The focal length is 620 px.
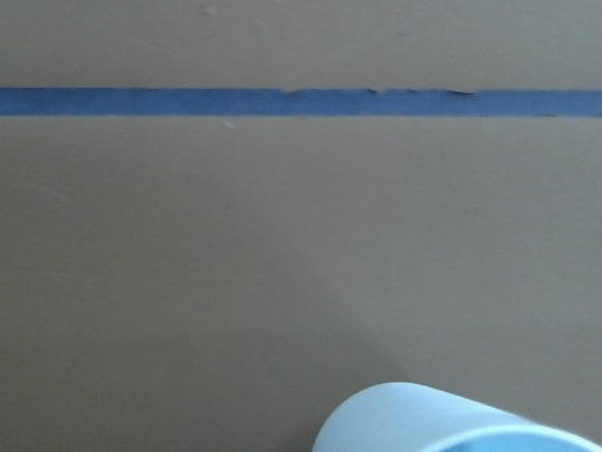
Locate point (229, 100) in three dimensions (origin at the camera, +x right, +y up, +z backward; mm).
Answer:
(-25, 44, -214)

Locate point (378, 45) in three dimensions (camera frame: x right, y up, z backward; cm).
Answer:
(2.7, 6.4, -21.9)

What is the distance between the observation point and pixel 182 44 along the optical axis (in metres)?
0.212

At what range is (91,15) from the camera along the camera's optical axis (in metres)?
0.209

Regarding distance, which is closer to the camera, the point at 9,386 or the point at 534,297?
the point at 9,386

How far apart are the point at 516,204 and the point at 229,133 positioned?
4.15 inches

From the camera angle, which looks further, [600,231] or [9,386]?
[600,231]

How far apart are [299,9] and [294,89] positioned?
0.028 m

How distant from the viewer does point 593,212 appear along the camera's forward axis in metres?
0.228

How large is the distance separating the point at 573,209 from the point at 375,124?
7.8 centimetres

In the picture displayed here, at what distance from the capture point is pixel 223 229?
0.701ft

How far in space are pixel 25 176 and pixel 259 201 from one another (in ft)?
0.262

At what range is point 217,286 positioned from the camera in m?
0.213

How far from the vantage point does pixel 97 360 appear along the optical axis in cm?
20.8

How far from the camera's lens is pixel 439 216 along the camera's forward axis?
22.2 cm

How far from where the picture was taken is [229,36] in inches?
8.42

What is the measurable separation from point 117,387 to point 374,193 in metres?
0.111

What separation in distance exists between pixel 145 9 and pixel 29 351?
12.3 cm

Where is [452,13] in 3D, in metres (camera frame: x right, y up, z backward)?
(0.054, 0.076, -0.222)

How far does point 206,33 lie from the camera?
213 mm
